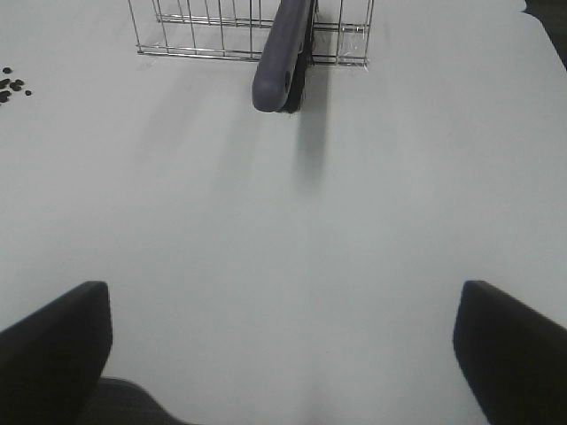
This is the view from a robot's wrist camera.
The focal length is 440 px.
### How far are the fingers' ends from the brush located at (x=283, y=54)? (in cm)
27.4cm

